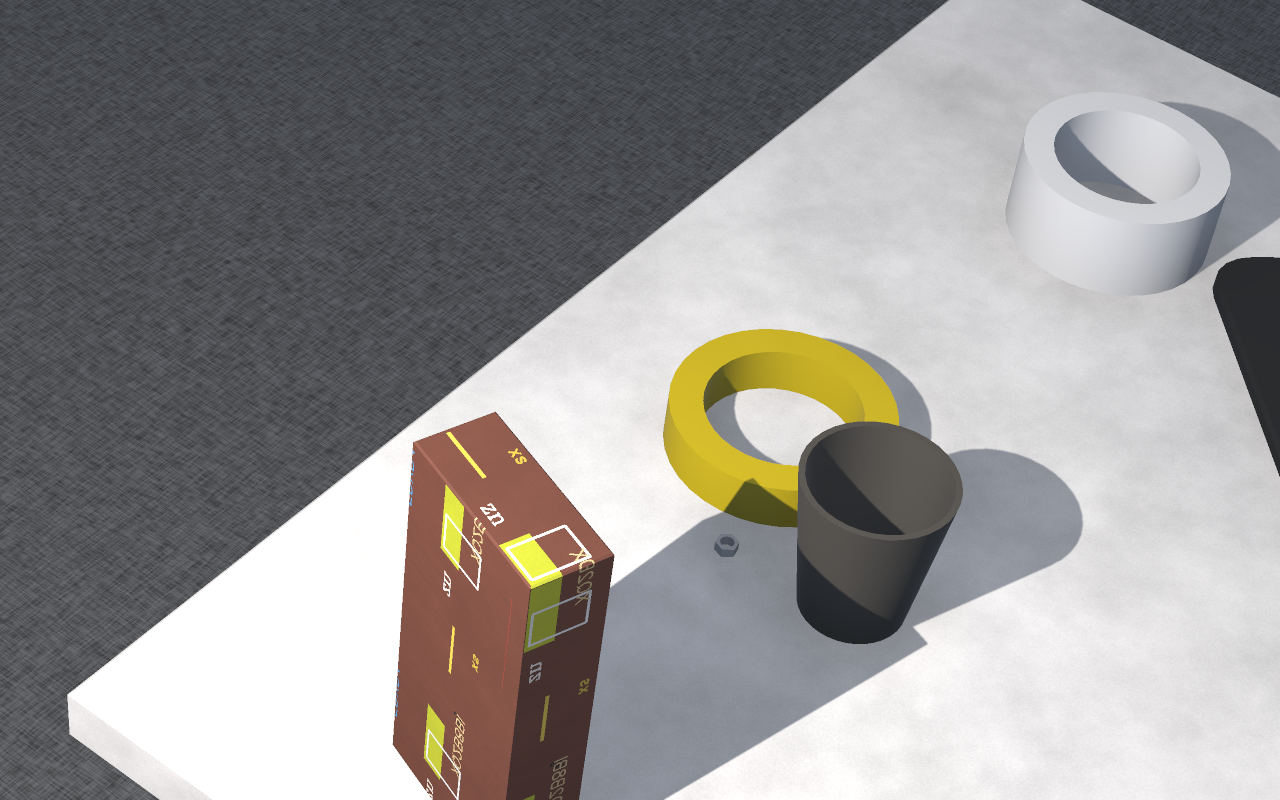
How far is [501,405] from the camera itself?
128.5cm

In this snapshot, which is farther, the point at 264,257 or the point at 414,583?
the point at 264,257

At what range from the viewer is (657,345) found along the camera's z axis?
52.23 inches

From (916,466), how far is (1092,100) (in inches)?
12.72

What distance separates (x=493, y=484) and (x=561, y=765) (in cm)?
12.5

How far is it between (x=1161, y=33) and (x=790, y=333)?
185.0cm

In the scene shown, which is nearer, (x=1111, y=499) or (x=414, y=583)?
(x=414, y=583)

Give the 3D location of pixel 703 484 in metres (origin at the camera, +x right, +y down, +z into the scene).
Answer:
(0.029, 0.039, 1.248)

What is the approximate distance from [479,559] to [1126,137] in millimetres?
578

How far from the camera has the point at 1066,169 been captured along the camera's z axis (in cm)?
144.4

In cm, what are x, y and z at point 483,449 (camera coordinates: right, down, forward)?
(-5.8, 1.8, 100.9)

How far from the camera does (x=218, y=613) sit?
1.17 metres

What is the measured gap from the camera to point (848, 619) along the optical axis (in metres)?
1.19

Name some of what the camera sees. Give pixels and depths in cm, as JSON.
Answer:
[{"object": "nut", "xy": [728, 541], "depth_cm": 123.3}]

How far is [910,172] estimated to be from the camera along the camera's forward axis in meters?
1.45

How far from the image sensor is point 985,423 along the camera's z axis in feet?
4.30

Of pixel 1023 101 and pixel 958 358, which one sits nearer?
pixel 958 358

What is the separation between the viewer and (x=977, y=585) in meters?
1.23
